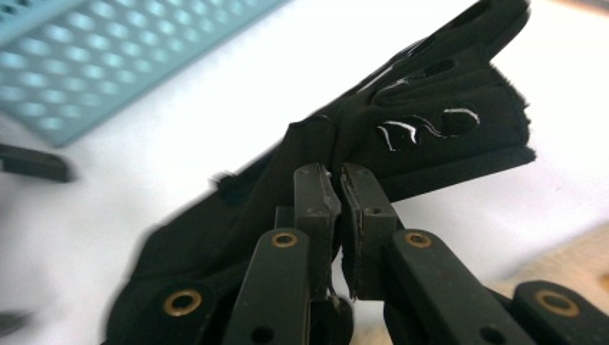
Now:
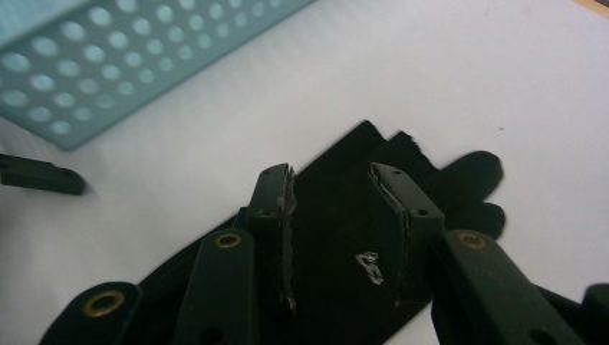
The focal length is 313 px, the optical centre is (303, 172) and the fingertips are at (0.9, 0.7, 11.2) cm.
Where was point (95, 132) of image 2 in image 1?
[81, 130]
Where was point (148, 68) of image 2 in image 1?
[132, 67]
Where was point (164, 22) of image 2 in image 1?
[158, 16]
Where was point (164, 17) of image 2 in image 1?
[158, 12]
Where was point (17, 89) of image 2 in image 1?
[16, 84]
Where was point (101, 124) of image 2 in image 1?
[87, 121]
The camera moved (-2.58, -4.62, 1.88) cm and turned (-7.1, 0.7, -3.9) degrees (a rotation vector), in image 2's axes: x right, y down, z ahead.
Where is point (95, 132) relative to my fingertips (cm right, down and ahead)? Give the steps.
Match in image 1: (81, 130)
Lens distortion: small
Corrected for the turn = (81, 130) rotated by (7.1, -0.7, 3.9) degrees = (74, 73)
Disparity in y = 73 - 132 = -59 px
Pixels from centre = 73 - 172 = -99 px
Depth = (focal length * move down - pixels from centre * move ahead) / disparity = (313 * (-4.62) - (-99) * 1.88) / (-59) = (-1446.06 - (-186.12)) / (-59) = -1259.94 / (-59) = 21.4 cm
Right of the camera: about -14.4 cm
Down from the camera: about -2.7 cm
Offset = (right, down, depth) - fingertips = (-14.4, -2.7, 21.4) - (0.9, 0.7, 11.2) = (-15.3, -3.4, 10.2) cm
Between the fingers? no
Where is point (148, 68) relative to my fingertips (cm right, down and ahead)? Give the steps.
Match in image 1: (132, 67)
Lens distortion: small
Corrected for the turn = (132, 67) rotated by (7.1, -0.7, 3.9) degrees = (127, 8)
Disparity in y = 8 - 68 = -60 px
Pixels from centre = 8 - 172 = -164 px
Depth = (focal length * move down - pixels from centre * move ahead) / disparity = (313 * (-4.62) - (-164) * 1.88) / (-60) = (-1446.06 - (-308.32)) / (-60) = -1137.74 / (-60) = 19.0 cm
Right of the camera = (x - centre x) * depth / focal length = (148 - 303) * 19.0 / 313 = -9.4 cm
Down from the camera = (y - centre y) * depth / focal length = (68 - 172) * 19.0 / 313 = -6.3 cm
Offset = (right, down, depth) - fingertips = (-9.4, -6.3, 19.0) - (0.9, 0.7, 11.2) = (-10.3, -7.0, 7.8) cm
Between the fingers? no
